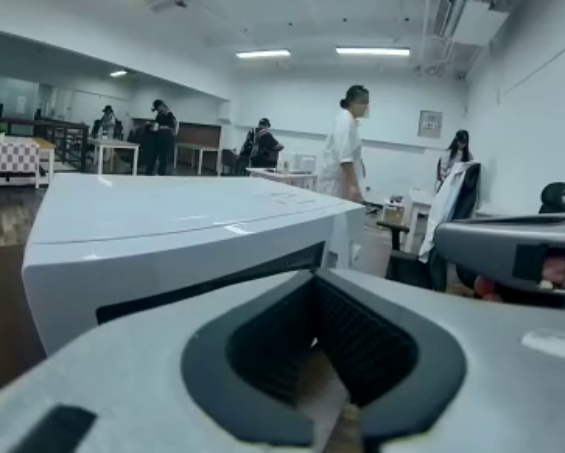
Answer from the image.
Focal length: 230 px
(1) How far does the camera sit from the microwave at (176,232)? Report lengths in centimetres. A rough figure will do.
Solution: That's 21 cm.
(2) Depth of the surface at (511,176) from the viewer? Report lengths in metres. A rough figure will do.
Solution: Its depth is about 1.90 m.
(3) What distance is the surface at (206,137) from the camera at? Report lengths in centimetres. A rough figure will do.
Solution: Approximately 552 cm.
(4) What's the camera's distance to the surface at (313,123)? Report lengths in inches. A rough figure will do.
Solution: Roughly 196 in.
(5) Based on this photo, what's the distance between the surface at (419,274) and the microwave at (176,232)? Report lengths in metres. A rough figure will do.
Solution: Roughly 1.44 m.
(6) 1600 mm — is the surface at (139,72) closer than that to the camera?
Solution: no
